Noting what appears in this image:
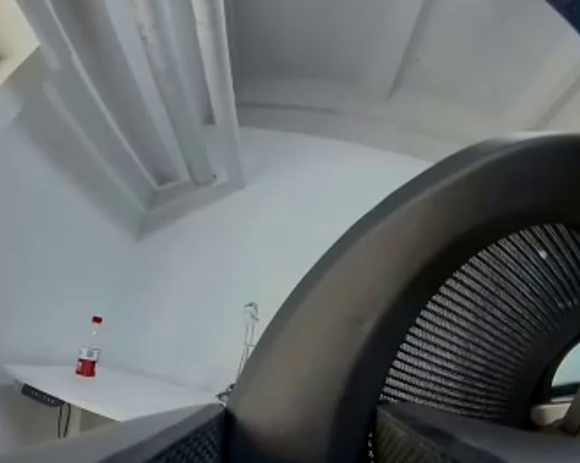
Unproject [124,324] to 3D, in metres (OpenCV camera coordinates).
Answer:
(-0.834, 0.442, 1.147)

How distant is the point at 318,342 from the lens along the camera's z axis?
7.3cm

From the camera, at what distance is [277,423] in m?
0.067

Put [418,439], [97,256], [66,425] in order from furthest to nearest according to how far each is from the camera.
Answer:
1. [97,256]
2. [66,425]
3. [418,439]

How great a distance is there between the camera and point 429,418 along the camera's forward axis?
60mm

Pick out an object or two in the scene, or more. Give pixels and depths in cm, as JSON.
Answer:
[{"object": "small red-capped bottle", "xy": [89, 351], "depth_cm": 66.0}]

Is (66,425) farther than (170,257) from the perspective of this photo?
No

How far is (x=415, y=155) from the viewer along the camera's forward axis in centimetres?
192.9

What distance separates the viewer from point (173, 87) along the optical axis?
101.3 centimetres

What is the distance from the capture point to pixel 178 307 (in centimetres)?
121.2

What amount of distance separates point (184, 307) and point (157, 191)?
753 millimetres

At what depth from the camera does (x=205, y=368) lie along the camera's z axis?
1076mm

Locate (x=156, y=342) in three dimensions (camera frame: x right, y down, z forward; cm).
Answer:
(-64.9, 51.5, 112.0)

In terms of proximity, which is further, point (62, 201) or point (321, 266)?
point (62, 201)

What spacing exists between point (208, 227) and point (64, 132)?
0.815 metres

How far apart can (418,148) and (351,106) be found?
2.104 ft

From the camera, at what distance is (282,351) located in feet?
0.245

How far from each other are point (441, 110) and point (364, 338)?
2.807m
